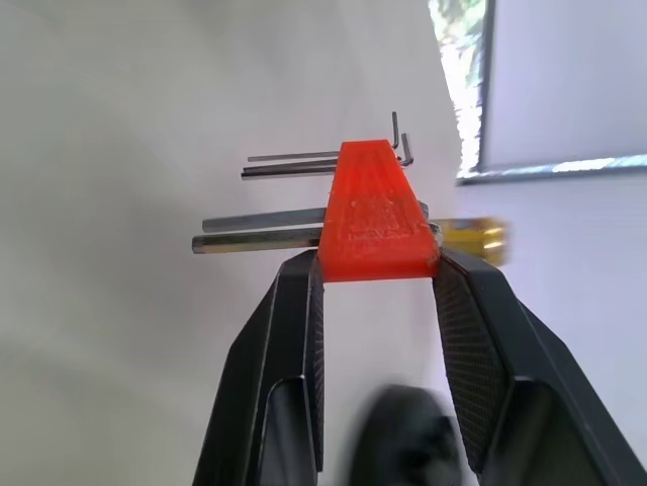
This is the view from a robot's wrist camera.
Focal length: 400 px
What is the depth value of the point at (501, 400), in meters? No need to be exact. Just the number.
0.06
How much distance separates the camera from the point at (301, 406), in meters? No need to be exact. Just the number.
0.06
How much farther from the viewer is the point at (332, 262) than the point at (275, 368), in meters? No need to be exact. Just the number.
0.03
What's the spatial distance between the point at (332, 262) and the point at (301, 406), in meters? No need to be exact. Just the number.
0.04
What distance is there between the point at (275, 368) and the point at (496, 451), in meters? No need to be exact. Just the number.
0.04
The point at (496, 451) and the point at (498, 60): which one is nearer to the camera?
point at (496, 451)
